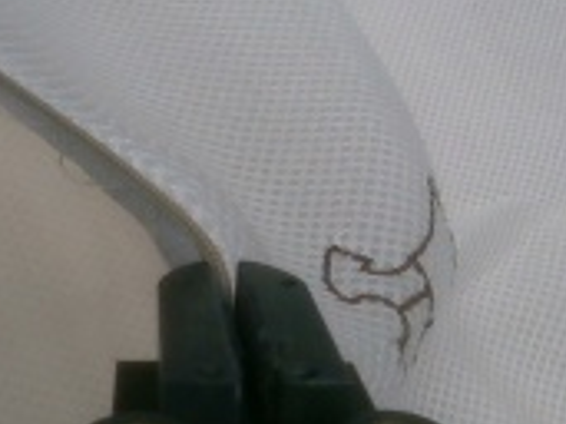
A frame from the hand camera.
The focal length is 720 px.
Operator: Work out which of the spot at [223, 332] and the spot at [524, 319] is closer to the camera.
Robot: the spot at [223, 332]
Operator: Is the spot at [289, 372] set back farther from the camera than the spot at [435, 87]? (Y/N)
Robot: N
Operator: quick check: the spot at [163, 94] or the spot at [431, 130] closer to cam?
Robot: the spot at [163, 94]
